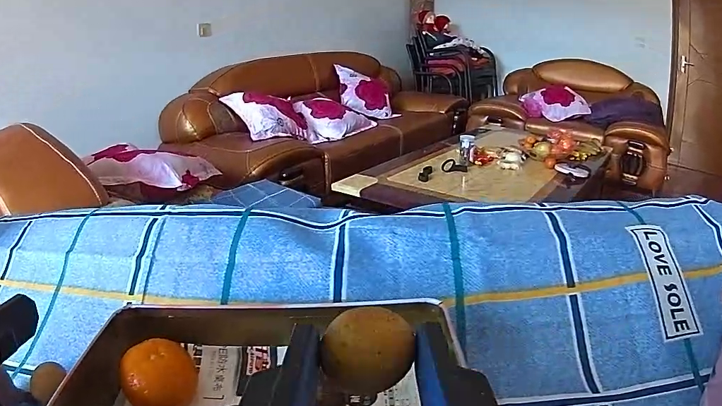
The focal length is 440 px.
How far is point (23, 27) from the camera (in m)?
1.52
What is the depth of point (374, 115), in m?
2.87
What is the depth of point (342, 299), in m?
0.28
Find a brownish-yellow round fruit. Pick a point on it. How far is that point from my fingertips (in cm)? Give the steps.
Where the fingertips would meet: at (366, 341), depth ≈ 12.9 cm
Brownish-yellow round fruit: at (367, 349), depth ≈ 11.2 cm
Forward = object depth - fingertip depth = 11.2 - 12.9 = -1.7 cm
Right of the fingertips ≈ 0.0 cm
Down from the fingertips ≈ -0.3 cm
Total distance = sqrt(forward^2 + right^2 + down^2) = sqrt((-1.7)^2 + 0.0^2 + (-0.3)^2) = 1.7 cm
